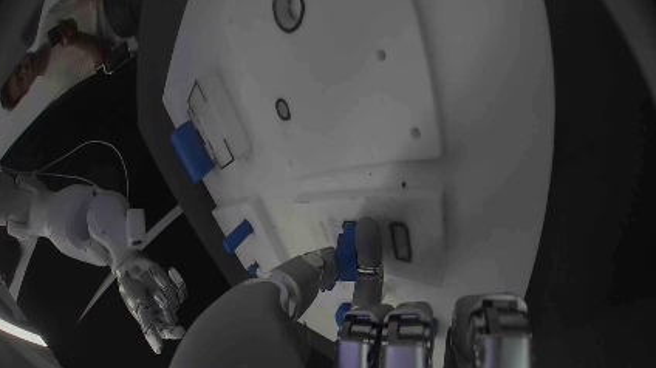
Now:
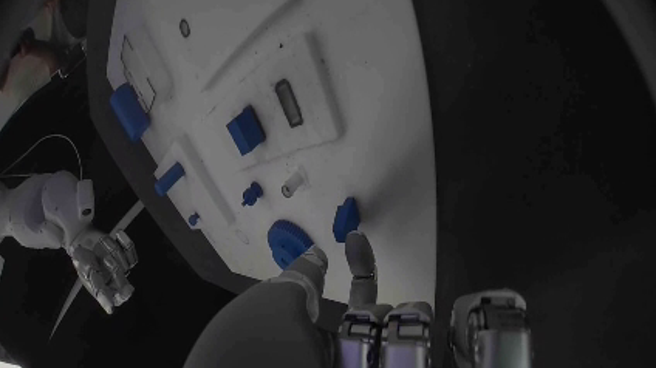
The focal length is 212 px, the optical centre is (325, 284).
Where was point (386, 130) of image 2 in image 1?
[482, 289]
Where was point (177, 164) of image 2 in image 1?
[245, 221]
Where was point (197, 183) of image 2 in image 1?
[265, 244]
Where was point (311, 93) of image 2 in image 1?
[428, 247]
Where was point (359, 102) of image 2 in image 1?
[466, 262]
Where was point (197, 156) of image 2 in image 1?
[269, 221]
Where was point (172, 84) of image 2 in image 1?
[251, 149]
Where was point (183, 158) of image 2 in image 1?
[253, 219]
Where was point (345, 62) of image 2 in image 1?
[465, 229]
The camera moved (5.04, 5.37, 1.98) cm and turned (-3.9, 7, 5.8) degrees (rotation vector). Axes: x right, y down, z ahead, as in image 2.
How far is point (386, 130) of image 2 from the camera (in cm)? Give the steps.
Match in image 1: (482, 289)
Lens distortion: too large to triangulate
Depth by eye ≈ 10.3 cm
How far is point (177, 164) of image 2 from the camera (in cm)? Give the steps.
Match in image 1: (245, 221)
Lens distortion: too large to triangulate
Depth by eye ≈ 20.7 cm
